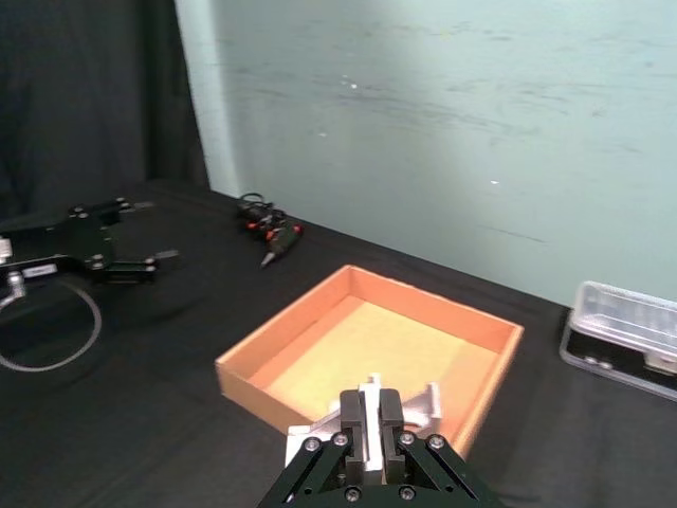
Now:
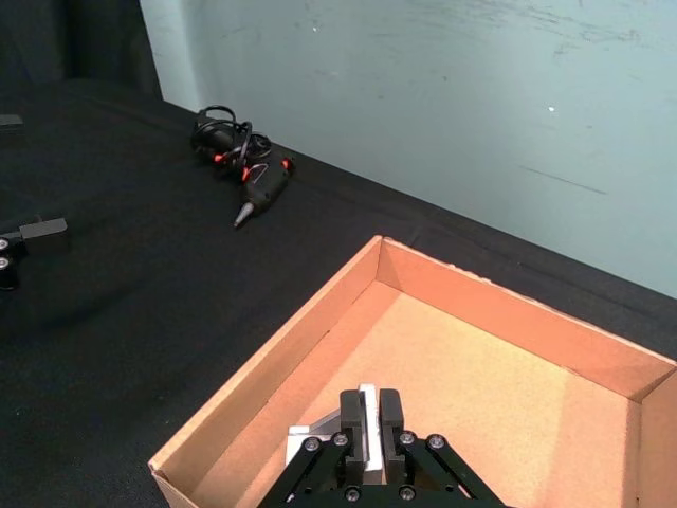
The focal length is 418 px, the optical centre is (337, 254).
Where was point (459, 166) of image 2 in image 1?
[436, 228]
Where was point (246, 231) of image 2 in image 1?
[269, 270]
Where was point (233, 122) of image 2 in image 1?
[262, 202]
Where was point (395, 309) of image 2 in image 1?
[359, 310]
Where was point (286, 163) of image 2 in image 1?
[296, 227]
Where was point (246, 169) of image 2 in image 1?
[270, 232]
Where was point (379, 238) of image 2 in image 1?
[348, 266]
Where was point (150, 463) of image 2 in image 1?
[216, 361]
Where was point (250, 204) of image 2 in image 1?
[271, 253]
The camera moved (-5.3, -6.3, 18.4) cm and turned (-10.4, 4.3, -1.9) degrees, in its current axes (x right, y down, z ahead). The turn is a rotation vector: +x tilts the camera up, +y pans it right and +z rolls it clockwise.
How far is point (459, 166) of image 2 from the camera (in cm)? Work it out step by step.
In image 1: (436, 228)
Lens distortion: small
Without the rotation = (436, 228) rotated by (10.4, -4.3, 1.9) degrees = (408, 154)
Shift in x = 408 - 459 = -51 px
Pixels from centre = 408 - 337 = 71 px
Depth = (focal length * move right - pixels from centre * move ahead) / shift = (418 * (-5.3) - 71 * 18.4) / (-51) = (-2215.4 - 1306.4) / (-51) = -3521.8 / (-51) = 69.1 cm
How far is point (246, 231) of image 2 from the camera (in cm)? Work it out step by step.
In image 1: (269, 270)
Lens distortion: small
Without the rotation = (269, 270) rotated by (10.4, -4.3, 1.9) degrees = (236, 190)
Shift in y = 190 - 231 = -41 px
Pixels from centre = 190 - 254 = -64 px
Depth = (focal length * move down - pixels from centre * move ahead) / shift = (418 * (-6.3) - (-64) * 18.4) / (-41) = (-2633.4 - (-1177.6)) / (-41) = -1455.8 / (-41) = 35.5 cm
